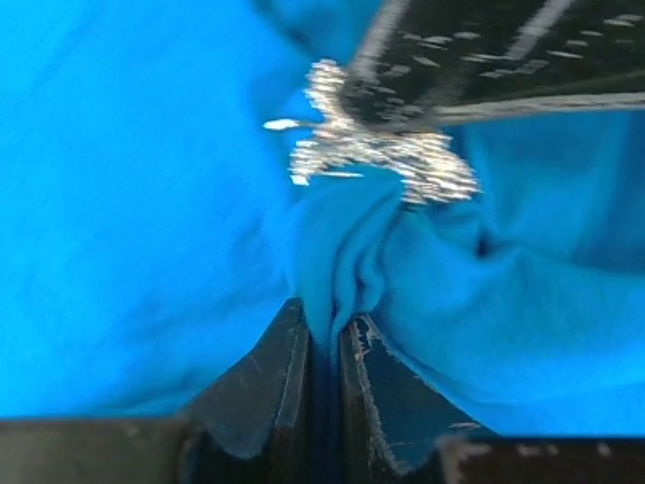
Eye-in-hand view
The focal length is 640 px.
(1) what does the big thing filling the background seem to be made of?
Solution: it looks like soft, thin fabric.
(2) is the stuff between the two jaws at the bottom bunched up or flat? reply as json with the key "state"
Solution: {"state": "bunched up"}
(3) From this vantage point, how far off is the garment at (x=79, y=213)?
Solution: 16.3 centimetres
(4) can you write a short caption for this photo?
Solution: dark gripper jaws pinching a fold of bright blue cloth near a glittery silver patch.
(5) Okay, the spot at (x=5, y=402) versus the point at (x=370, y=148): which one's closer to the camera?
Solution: The point at (x=370, y=148)
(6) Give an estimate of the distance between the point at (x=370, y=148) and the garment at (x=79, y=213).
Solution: 7.7 centimetres
